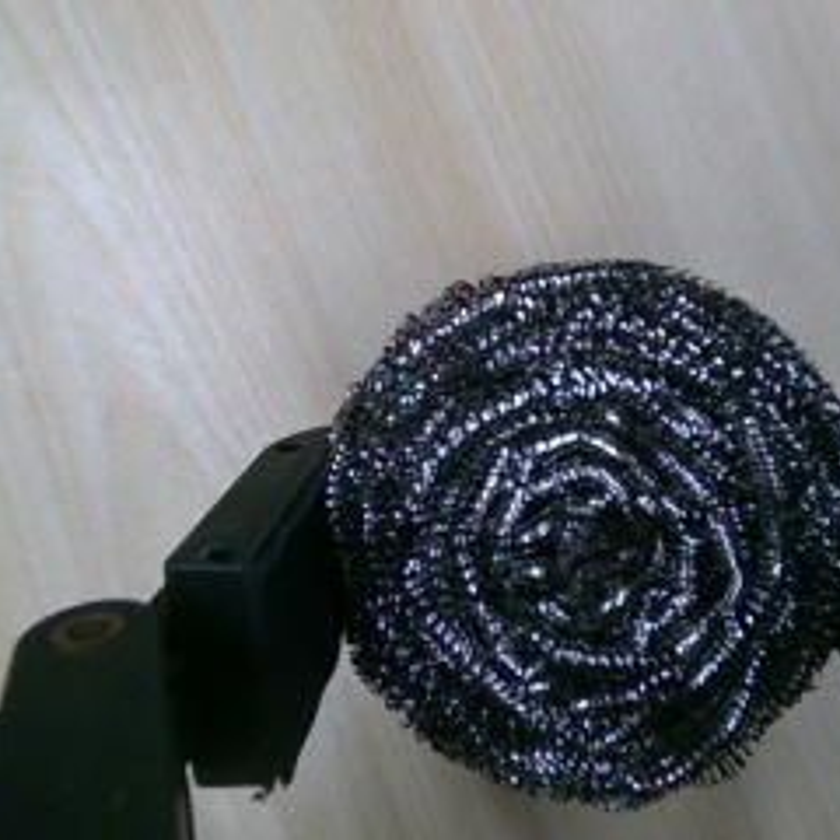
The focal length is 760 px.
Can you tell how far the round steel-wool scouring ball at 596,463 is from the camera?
Somewhere near 2.8 in.
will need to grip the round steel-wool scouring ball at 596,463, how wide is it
Roughly 2.2 in.
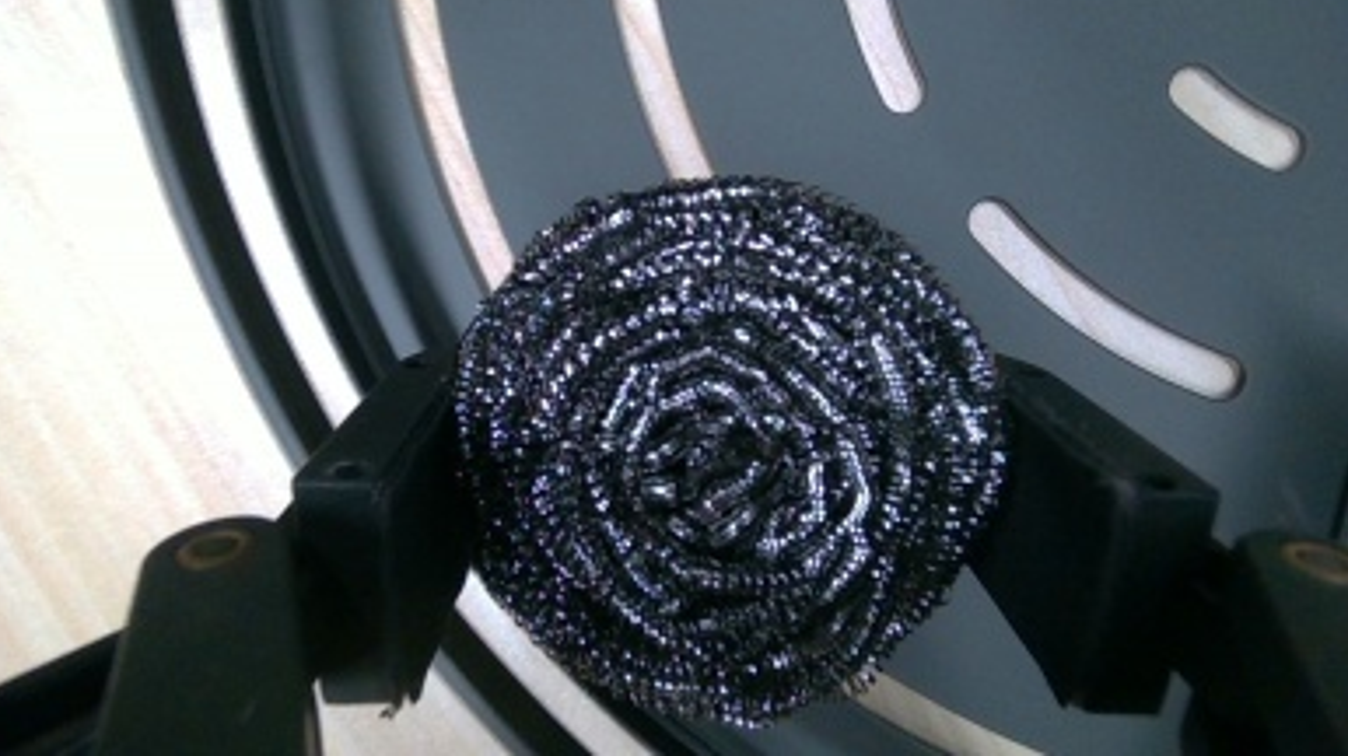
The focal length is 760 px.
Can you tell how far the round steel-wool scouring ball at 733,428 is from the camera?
Somewhere near 2.9 in.
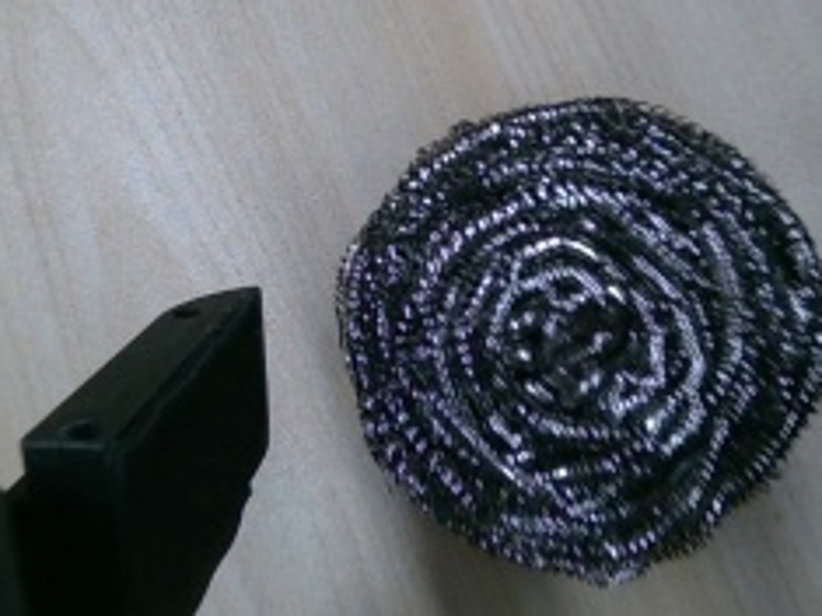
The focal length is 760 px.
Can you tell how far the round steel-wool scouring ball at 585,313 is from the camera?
Somewhere near 3.4 in.
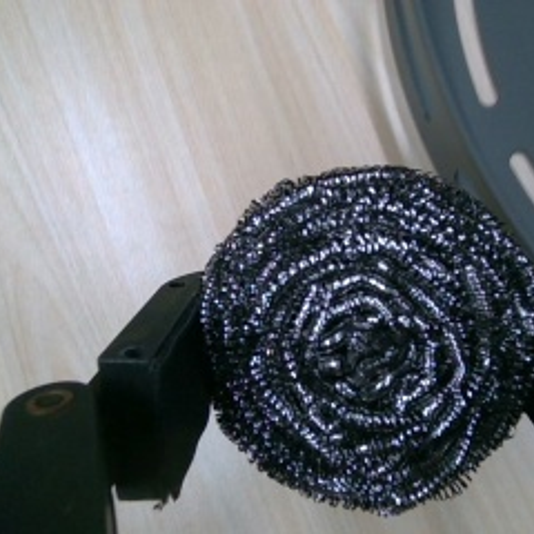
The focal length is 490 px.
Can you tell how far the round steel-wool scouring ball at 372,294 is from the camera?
Somewhere near 2.9 in.
